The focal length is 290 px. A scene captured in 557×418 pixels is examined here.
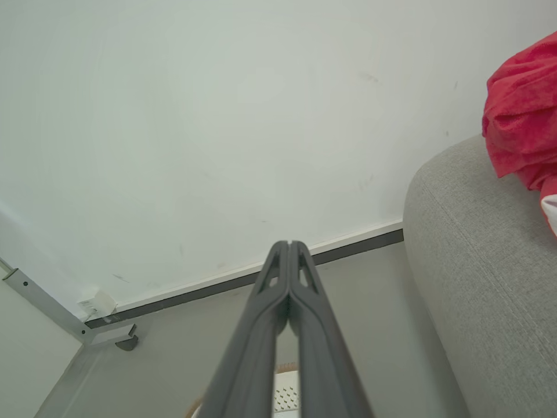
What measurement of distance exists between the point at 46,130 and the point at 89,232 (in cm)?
29.5

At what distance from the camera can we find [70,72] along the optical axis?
0.628 m

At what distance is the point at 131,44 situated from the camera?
1.940 ft

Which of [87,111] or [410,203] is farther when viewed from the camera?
[87,111]

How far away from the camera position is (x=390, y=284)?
0.668 m

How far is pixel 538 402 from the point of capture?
0.530ft

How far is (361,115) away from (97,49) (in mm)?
560

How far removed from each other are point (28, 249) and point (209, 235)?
2.005 ft

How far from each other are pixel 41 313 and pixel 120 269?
0.767ft

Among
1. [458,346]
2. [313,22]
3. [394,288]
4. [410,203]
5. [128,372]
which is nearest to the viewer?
[458,346]

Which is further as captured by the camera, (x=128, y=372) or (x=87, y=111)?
(x=128, y=372)

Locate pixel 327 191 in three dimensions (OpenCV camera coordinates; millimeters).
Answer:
(121, -44, 709)

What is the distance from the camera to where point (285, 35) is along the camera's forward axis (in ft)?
1.824

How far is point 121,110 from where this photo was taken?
25.90 inches

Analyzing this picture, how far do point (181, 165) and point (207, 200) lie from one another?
0.353 ft

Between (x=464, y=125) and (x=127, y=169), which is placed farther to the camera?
(x=127, y=169)

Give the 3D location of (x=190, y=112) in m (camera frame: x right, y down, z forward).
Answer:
(-0.195, -0.210, 0.646)

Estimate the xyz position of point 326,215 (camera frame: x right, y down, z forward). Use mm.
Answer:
(125, 17, 744)

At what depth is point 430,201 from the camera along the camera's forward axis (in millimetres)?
359

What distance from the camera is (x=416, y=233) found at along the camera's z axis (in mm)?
386

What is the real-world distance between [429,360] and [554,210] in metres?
0.416

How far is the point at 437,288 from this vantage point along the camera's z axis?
315 millimetres

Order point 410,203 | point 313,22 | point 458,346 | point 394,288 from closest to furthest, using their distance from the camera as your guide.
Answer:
point 458,346 < point 410,203 < point 313,22 < point 394,288
